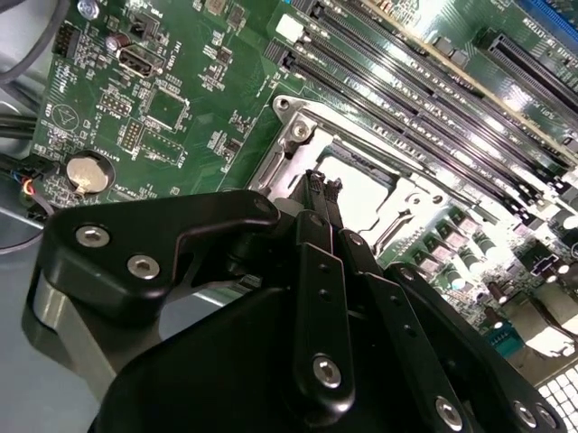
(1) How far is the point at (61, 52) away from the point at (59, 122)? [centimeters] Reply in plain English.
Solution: Measured in 3D, the distance from the point at (61, 52) to the point at (59, 122) is 3.4 cm.
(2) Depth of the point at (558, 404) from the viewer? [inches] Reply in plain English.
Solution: The point at (558, 404) has a depth from the camera of 7.8 in.
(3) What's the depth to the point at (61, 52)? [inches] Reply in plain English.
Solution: The estimated depth of the point at (61, 52) from the camera is 5.8 in.
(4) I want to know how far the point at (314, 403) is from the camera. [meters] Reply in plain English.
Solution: Looking through the camera, the point at (314, 403) is about 0.059 m away.
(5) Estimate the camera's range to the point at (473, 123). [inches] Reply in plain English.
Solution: The point at (473, 123) is at a depth of 6.4 in.
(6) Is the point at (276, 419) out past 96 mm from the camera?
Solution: No.
